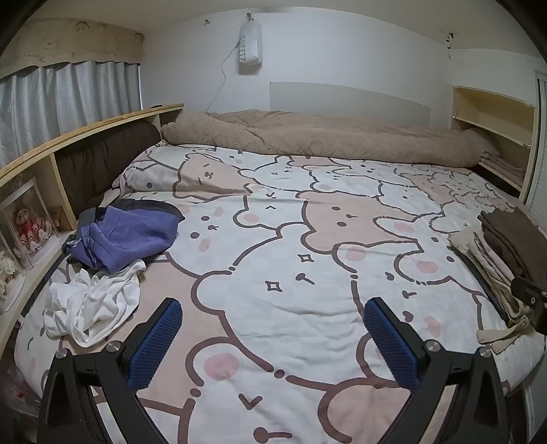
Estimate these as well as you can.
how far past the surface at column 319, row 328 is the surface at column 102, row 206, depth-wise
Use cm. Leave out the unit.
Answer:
26.3
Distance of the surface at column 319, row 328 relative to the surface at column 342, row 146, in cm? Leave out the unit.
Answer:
94.6
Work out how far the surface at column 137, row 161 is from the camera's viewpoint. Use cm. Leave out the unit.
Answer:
72.5
